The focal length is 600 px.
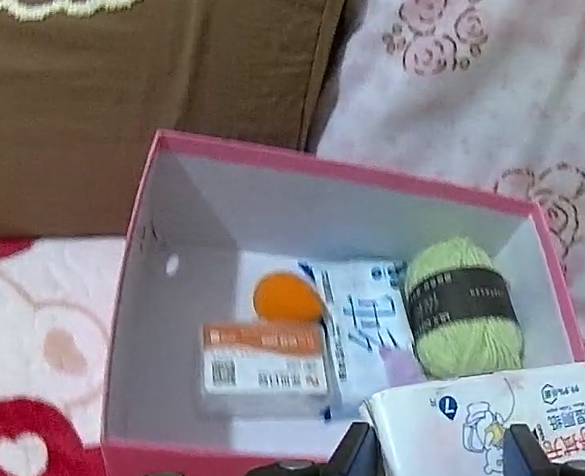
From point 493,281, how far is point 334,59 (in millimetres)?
208

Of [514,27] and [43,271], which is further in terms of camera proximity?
[43,271]

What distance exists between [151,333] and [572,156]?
334 mm

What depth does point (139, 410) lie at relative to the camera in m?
0.37

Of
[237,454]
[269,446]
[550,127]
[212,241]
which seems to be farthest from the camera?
[212,241]

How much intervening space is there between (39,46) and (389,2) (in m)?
0.24

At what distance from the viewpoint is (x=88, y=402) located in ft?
1.20

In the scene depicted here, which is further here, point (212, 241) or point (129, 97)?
point (212, 241)

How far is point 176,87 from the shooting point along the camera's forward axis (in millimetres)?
382

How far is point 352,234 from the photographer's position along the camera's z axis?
0.45 m

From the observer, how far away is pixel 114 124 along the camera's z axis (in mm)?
388

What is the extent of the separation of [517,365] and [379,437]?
280 mm

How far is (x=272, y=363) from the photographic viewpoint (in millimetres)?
376

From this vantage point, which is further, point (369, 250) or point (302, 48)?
point (369, 250)

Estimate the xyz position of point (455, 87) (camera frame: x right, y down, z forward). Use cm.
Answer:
(11.1, -10.8, 40.5)

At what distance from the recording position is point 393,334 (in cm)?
41.9

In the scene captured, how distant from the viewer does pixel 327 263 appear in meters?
0.45

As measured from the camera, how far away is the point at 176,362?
397 millimetres

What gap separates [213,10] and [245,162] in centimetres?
10.2

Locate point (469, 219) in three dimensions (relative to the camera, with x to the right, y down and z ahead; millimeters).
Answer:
(131, -15, 435)

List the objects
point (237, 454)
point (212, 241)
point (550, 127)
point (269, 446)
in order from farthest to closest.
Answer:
point (212, 241) > point (550, 127) > point (269, 446) > point (237, 454)

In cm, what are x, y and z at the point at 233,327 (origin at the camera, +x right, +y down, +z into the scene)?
(-3.9, 5.7, 38.8)

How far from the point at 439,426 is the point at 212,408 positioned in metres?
0.24
